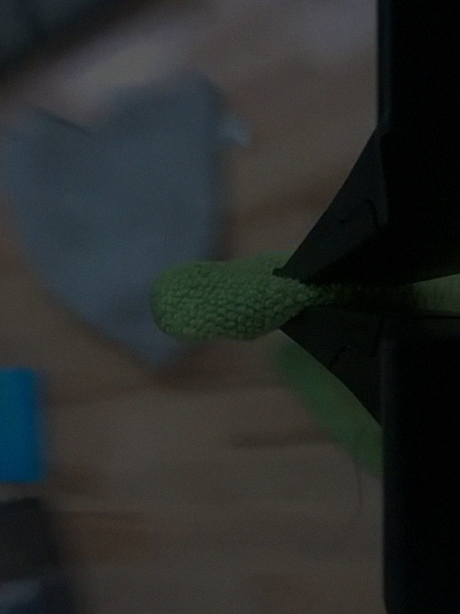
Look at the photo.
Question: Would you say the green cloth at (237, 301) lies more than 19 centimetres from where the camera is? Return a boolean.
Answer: false

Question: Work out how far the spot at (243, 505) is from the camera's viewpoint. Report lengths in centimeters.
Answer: 30.4

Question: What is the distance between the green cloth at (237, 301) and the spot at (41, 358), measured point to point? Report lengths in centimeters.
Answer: 36.5

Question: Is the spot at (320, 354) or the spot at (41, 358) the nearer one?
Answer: spot at (320, 354)

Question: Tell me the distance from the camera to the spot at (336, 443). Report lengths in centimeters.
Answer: 28.4

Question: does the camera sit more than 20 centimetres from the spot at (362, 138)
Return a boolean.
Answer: true

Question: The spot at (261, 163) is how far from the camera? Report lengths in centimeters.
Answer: 33.9

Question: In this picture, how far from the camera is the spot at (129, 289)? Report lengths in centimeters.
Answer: 33.6

